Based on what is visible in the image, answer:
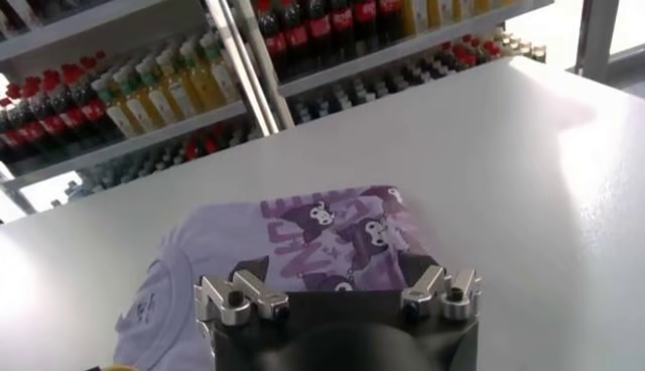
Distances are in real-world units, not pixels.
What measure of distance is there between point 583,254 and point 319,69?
933 mm

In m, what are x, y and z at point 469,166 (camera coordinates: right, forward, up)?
(0.151, 0.348, 0.021)

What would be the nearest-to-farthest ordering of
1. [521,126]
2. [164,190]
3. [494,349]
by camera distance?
[494,349] < [521,126] < [164,190]

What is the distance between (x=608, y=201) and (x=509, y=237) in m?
0.083

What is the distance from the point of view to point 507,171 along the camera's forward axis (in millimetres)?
325

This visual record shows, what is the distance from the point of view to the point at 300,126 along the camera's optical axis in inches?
21.80

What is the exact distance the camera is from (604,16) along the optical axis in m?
0.837

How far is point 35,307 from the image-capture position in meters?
0.381

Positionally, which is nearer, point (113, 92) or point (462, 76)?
point (462, 76)

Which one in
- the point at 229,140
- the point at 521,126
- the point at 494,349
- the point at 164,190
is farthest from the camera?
the point at 229,140

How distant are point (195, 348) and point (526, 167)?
0.329m

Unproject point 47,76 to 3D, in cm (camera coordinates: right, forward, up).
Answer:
(-94.6, 111.3, 37.7)

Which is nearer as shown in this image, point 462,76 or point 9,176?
point 462,76

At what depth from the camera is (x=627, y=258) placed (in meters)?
0.223

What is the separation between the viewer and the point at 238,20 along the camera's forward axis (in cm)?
90.8

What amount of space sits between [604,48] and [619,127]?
0.803m

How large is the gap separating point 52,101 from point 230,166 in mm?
893

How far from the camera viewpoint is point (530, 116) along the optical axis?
38.5 centimetres

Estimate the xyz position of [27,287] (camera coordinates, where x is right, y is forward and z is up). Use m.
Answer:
(-0.381, 0.418, -0.128)

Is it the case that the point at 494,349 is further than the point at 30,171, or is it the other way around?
the point at 30,171

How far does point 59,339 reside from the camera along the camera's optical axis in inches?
12.91

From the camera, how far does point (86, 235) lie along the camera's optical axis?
1.570ft

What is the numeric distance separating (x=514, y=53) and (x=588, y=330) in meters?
1.111
